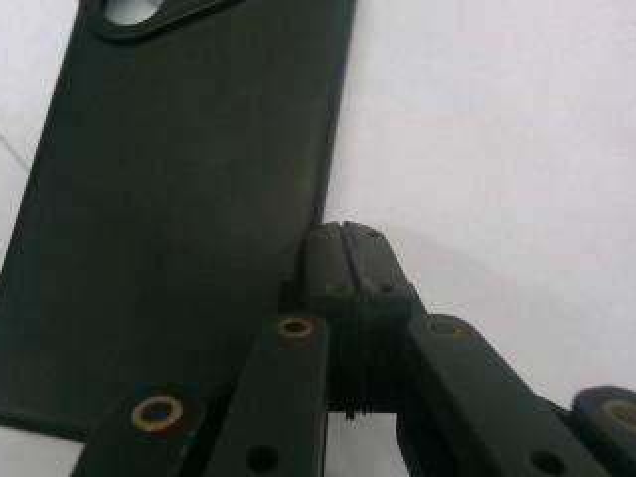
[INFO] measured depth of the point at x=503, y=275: 11.3 cm
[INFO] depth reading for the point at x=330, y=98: 11.7 cm
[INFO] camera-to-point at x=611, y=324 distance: 11.0 cm
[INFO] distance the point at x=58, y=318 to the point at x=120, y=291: 1.5 cm
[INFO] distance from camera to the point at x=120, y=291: 9.7 cm
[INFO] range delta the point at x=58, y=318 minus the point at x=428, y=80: -2.7 cm
